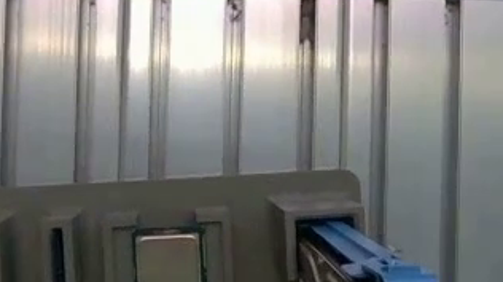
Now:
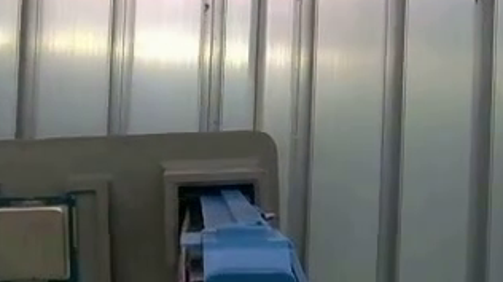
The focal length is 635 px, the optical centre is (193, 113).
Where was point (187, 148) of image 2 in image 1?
[289, 185]
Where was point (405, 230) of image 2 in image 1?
[461, 246]
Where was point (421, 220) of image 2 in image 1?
[474, 238]
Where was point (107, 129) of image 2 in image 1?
[223, 168]
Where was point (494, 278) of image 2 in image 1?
out of view
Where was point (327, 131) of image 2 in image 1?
[398, 168]
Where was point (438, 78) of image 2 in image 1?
[486, 124]
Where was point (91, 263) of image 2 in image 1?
[218, 278]
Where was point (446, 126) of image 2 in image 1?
[493, 162]
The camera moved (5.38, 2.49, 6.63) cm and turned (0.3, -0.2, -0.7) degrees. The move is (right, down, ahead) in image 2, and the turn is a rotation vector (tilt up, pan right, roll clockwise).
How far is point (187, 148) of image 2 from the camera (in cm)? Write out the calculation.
Match in image 1: (289, 185)
Lens distortion: small
Without the rotation = (289, 185) rotated by (-0.3, 0.2, 0.7) degrees = (290, 190)
Disparity in x = 290 - 187 = 103 px
Pixels from centre = 290 - 193 = 97 px
Depth = (focal length × move right - pixels from centre × move ahead) / disparity = (635 × 5.38 - 97 × 6.63) / 103 = (3416.3 - 643.11) / 103 = 2773.19 / 103 = 26.9 cm
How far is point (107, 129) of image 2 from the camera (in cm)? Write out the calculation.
Match in image 1: (223, 168)
Lens distortion: small
Without the rotation = (223, 168) rotated by (-0.3, 0.2, 0.7) degrees = (225, 172)
Disparity in x = 225 - 107 = 118 px
Pixels from centre = 225 - 193 = 32 px
Depth = (focal length × move right - pixels from centre × move ahead) / disparity = (635 × 5.38 - 32 × 6.63) / 118 = (3416.3 - 212.16) / 118 = 3204.14 / 118 = 27.2 cm
